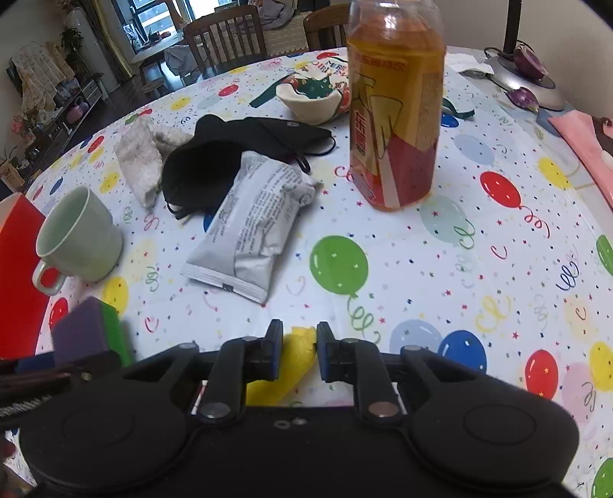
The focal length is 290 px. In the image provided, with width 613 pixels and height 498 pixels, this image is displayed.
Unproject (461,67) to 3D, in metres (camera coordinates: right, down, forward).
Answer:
(0.282, -0.344, 0.354)

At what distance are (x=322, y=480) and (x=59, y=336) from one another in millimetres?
239

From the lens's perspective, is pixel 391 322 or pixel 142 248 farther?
pixel 142 248

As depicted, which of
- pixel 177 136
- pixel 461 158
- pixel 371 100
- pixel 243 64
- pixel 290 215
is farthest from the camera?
pixel 243 64

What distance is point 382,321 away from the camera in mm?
189

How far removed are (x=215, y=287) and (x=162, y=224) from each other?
0.357 ft

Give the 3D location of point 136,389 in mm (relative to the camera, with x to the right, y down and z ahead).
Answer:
(-41, 32, 58)

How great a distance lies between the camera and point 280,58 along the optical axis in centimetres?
45.6

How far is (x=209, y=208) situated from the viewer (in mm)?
271

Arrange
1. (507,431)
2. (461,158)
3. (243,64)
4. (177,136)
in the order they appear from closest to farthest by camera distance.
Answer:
(507,431)
(461,158)
(177,136)
(243,64)

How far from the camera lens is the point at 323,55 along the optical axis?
0.437 metres

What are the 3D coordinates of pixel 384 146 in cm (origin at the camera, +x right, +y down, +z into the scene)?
(5.7, -8.0, 17.9)

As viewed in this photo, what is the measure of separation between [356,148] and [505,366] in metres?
0.199

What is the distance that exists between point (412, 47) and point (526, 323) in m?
0.203

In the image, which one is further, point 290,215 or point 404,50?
point 290,215

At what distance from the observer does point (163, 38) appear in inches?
100.36

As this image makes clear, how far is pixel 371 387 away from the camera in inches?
2.67

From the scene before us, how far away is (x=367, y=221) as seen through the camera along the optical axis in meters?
0.232

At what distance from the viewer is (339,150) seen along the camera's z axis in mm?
283

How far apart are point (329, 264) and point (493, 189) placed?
0.599ft

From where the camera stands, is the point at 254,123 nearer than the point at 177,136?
Yes

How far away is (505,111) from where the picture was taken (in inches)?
11.51

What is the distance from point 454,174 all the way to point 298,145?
15.8 centimetres
